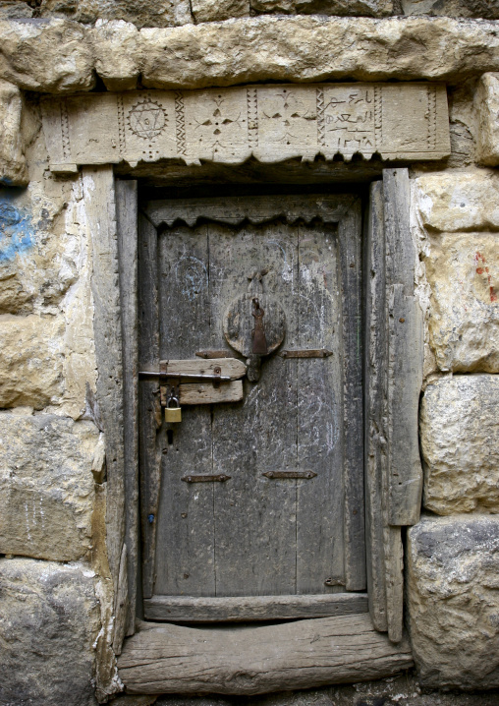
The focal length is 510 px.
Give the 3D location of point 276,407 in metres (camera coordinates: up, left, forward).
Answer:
(-0.21, -0.11, 2.01)

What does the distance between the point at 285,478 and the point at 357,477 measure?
0.92 ft

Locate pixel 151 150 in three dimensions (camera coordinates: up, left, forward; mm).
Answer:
(677, 328, 1713)

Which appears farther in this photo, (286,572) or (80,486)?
(286,572)

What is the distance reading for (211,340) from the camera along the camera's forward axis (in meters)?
1.99

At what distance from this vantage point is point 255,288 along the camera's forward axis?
1.97 m

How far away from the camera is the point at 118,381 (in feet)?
5.80

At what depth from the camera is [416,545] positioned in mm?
1771

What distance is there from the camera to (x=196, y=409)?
2000mm

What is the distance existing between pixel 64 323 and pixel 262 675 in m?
1.42

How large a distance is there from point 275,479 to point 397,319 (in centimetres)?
79

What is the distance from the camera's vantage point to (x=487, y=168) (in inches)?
68.7

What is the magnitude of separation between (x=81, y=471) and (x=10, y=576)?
1.42 ft

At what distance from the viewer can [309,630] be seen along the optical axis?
1945 millimetres

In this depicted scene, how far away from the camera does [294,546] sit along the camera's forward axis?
205cm

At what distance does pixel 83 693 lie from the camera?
175 cm

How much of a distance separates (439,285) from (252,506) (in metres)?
1.10

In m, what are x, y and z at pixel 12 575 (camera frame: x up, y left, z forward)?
(-0.76, 0.81, 1.74)

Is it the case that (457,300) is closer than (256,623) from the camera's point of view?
Yes

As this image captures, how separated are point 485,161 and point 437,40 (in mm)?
411

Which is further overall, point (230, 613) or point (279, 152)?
point (230, 613)
